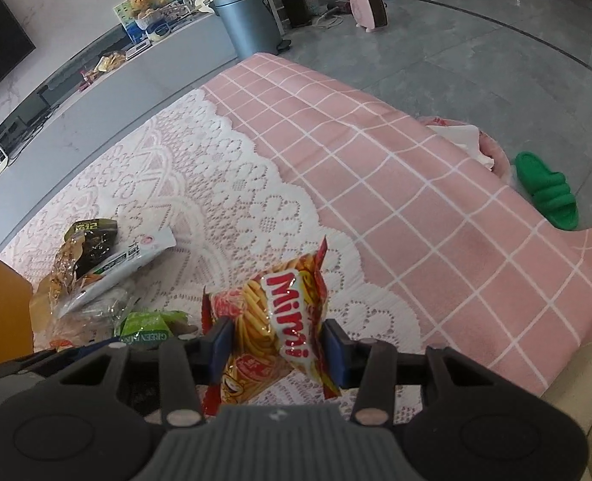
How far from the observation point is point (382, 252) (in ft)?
0.785

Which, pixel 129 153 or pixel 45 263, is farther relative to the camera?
pixel 129 153

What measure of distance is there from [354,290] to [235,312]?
4.65 inches

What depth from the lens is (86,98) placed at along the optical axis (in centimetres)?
123.4

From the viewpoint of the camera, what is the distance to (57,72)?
49.12 inches

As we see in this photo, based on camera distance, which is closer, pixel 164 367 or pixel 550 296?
pixel 164 367

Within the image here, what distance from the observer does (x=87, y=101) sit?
1.245m

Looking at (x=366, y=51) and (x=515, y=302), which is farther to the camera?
(x=366, y=51)

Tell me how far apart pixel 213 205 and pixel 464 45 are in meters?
1.470

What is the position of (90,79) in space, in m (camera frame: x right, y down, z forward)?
(-1.074, -0.870, 1.289)

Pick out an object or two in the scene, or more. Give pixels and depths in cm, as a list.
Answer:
- grey bin (249, 21): 124.4 cm
- green slipper (548, 187): 62.6 cm
- pink checked cloth (411, 200): 25.6 cm
- pink heater (371, 6): 121.7 cm

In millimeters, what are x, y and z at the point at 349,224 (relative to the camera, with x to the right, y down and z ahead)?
(44, -13, 261)

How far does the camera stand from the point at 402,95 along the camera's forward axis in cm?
100.1

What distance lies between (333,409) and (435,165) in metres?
0.263

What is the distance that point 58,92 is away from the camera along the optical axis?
52.26 inches

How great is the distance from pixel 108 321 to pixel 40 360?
0.299ft

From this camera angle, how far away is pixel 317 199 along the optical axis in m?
0.284

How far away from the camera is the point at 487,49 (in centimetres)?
107.4
